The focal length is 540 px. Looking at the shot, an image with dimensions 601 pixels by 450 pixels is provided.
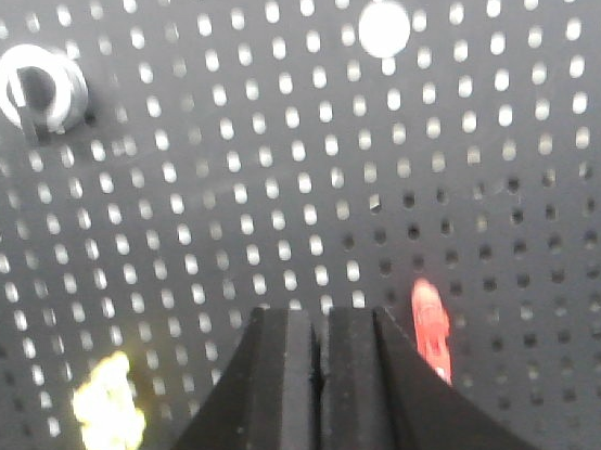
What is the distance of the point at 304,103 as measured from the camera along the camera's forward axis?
248 millimetres

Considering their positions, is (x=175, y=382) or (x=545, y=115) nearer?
(x=545, y=115)

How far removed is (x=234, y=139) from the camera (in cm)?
25.5

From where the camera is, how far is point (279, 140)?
9.97 inches

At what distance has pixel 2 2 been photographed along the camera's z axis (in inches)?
9.85

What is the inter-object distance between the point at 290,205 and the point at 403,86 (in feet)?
0.25

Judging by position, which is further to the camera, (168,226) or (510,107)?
(168,226)

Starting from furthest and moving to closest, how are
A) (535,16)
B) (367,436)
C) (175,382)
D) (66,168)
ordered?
(175,382), (66,168), (535,16), (367,436)

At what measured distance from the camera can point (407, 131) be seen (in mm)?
247

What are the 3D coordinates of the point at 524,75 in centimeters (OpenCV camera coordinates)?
(10.1, -6.7, 23.7)

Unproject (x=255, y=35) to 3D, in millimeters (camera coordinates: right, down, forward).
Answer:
(-21, -87, 243)

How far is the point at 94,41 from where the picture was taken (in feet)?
0.82

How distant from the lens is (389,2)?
23.5 cm

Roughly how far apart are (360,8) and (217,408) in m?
0.20

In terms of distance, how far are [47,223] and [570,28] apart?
26.4cm

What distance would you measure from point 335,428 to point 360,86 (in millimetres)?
193

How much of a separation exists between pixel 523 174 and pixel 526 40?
60mm

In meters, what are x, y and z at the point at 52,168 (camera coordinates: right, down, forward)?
(-0.121, -0.028, 0.267)

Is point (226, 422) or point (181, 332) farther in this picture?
point (181, 332)

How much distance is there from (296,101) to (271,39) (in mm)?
30

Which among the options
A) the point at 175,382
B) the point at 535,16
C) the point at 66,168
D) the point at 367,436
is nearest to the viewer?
the point at 367,436

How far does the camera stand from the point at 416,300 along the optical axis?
0.26 m

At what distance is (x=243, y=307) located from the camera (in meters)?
0.27
